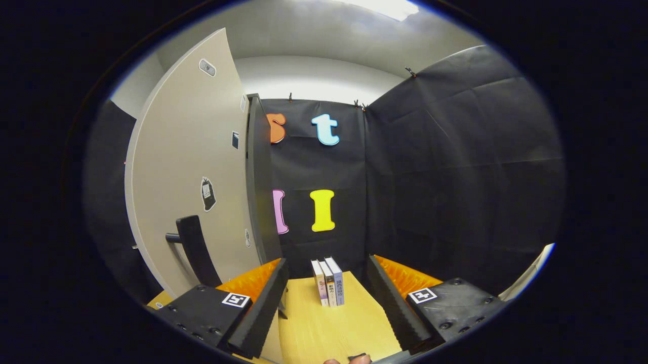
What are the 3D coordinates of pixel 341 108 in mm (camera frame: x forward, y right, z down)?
(1127, 131, -687)

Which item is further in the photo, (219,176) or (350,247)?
(350,247)

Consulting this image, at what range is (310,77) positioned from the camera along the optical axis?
3.560 feet

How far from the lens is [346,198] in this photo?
108.7 centimetres

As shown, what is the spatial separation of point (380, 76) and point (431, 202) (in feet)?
5.38

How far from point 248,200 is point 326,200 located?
69.2cm

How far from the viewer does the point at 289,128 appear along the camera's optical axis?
983 millimetres

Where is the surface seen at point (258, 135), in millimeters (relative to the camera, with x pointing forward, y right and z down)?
(463, -211, -182)

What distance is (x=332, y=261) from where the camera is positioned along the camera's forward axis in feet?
2.09

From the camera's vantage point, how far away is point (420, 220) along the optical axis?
2.201ft

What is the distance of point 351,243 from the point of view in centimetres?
108.4

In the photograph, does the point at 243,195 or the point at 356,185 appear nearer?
the point at 243,195

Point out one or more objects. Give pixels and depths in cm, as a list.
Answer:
- cabinet door (192, 167): 13.7 cm

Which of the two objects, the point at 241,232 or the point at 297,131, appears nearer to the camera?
the point at 241,232

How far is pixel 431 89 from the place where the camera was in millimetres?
515

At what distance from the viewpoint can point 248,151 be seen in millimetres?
397

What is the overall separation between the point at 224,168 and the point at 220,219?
100mm

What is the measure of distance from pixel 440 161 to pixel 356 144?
66.3 cm
